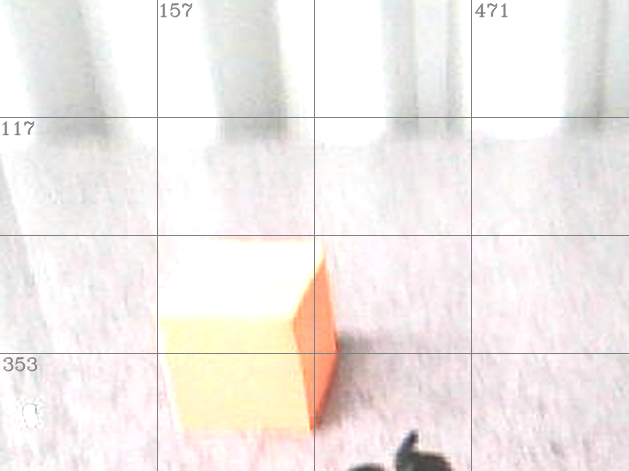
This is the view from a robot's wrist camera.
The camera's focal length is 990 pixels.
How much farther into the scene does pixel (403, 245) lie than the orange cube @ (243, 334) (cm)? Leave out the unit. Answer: 16.0
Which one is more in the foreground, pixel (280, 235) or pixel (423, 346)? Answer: pixel (423, 346)
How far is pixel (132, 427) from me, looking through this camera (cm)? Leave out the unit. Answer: 44.5
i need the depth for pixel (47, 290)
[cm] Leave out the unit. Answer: 55.9
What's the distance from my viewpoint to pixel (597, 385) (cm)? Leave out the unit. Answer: 43.7
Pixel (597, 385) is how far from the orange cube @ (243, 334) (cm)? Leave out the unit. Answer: 16.0
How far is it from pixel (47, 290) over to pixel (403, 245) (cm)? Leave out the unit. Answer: 19.9
